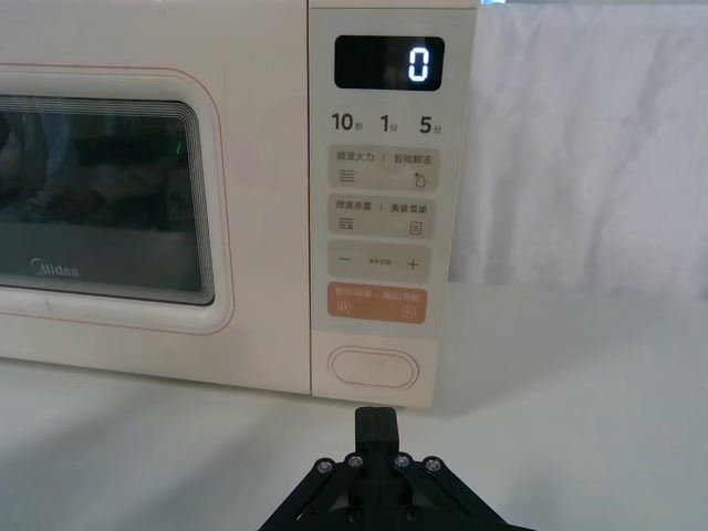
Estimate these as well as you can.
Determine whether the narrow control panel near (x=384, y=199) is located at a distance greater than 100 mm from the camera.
yes

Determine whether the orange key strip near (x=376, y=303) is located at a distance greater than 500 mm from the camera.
no

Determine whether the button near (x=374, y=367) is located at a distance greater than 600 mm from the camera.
no

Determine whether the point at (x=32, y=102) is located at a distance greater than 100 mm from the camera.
yes

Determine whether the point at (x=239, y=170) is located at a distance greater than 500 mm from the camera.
no

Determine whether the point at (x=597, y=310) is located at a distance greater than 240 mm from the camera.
yes

